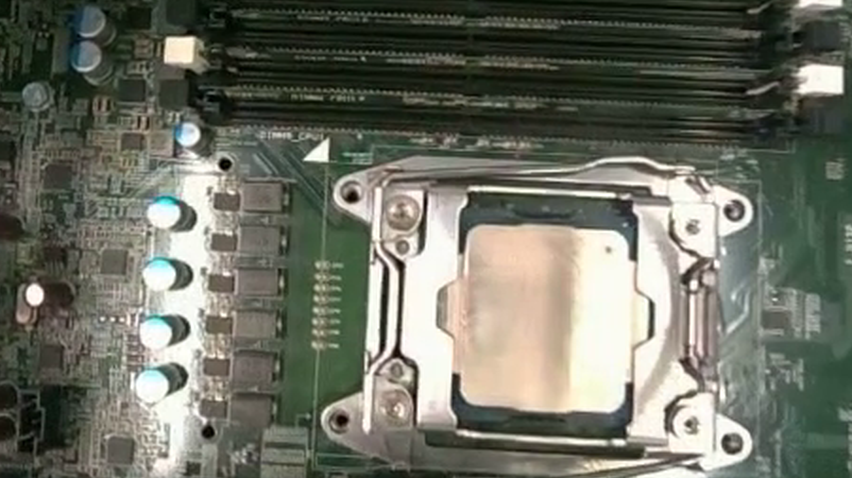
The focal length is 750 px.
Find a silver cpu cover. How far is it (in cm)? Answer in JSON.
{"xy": [543, 341], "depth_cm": 17.4}
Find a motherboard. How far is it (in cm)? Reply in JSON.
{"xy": [320, 218], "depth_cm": 18.5}
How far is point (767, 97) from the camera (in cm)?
17.9
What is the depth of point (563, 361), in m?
0.174
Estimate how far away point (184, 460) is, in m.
0.181
